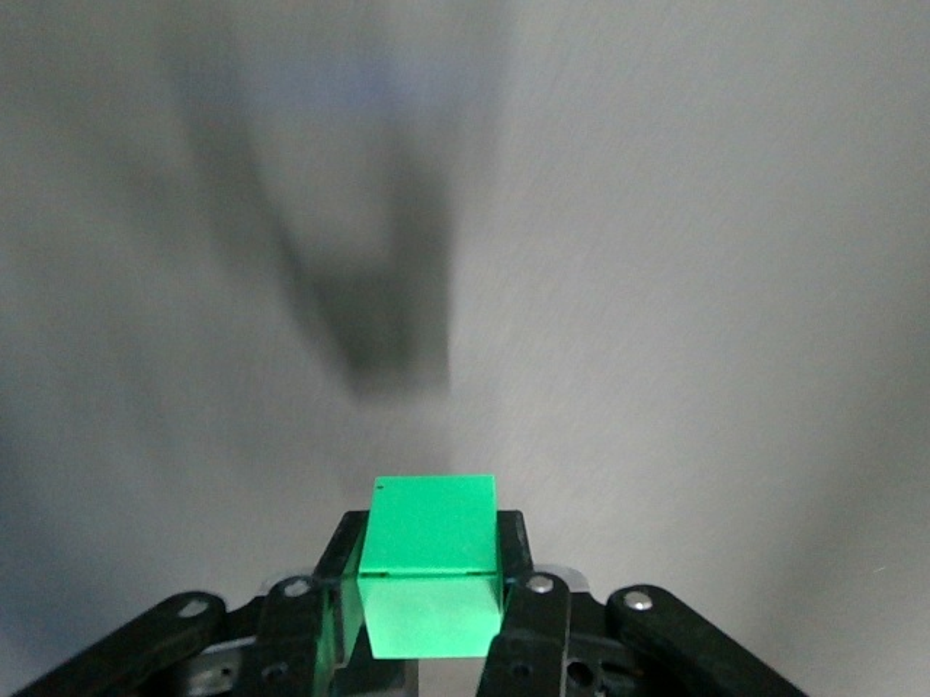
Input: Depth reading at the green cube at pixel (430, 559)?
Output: 135 mm or so.
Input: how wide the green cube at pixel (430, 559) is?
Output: I'd put it at 33 mm.
